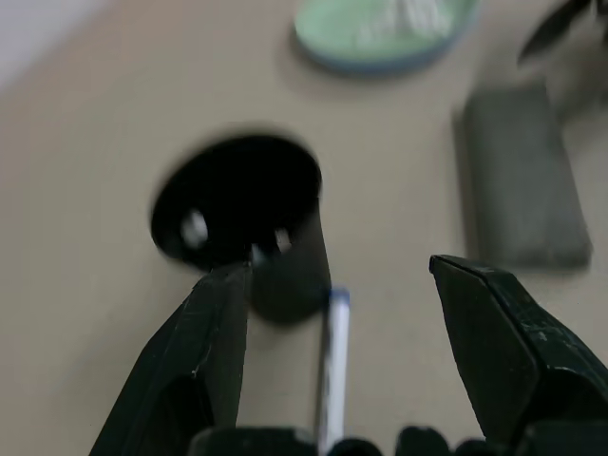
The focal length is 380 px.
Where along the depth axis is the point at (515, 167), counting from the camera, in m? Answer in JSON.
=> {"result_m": 0.252}
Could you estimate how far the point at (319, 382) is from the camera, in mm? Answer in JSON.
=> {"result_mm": 229}
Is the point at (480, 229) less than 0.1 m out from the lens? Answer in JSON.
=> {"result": false}
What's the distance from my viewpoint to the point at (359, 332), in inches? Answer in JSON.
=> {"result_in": 9.4}
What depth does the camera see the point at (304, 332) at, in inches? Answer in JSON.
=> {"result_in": 9.6}
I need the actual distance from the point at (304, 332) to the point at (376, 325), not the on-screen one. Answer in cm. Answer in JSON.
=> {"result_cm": 4.7}
